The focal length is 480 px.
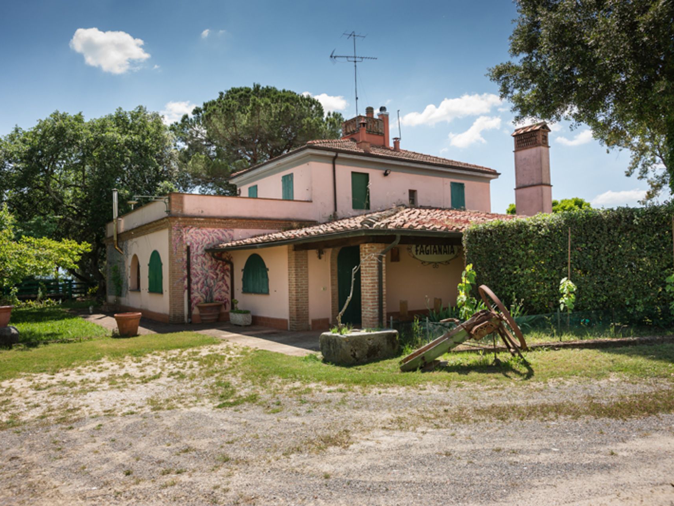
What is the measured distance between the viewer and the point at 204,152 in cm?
2992

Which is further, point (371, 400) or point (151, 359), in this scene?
point (151, 359)

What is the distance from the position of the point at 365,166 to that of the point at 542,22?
26.1ft

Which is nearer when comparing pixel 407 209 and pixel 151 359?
pixel 151 359

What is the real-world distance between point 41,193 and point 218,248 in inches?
659

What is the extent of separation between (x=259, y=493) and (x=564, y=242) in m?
8.16

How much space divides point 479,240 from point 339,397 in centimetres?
580

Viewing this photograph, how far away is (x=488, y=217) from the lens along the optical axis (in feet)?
50.9

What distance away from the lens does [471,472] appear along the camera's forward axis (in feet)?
12.0

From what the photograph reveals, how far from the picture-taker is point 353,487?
3495 mm

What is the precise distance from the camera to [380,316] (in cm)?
1065

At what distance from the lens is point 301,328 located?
43.4 ft

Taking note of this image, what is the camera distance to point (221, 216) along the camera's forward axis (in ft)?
50.7

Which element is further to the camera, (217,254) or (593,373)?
(217,254)

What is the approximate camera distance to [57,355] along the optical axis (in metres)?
9.81

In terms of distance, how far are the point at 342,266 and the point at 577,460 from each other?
10.4m

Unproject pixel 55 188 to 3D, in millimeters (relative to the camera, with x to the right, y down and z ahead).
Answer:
(-15456, -3562, 26434)

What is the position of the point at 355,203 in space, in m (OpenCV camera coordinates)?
(0.65, -1.80, 17.46)

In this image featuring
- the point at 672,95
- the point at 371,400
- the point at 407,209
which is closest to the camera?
the point at 371,400

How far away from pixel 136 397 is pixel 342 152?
12.0 m

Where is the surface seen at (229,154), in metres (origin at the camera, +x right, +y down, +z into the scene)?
(-6.23, -5.70, 27.93)

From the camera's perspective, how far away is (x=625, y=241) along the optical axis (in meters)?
9.09

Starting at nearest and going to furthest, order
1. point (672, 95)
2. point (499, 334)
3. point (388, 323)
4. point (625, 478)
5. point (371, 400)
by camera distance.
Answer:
point (625, 478) < point (371, 400) < point (499, 334) < point (672, 95) < point (388, 323)
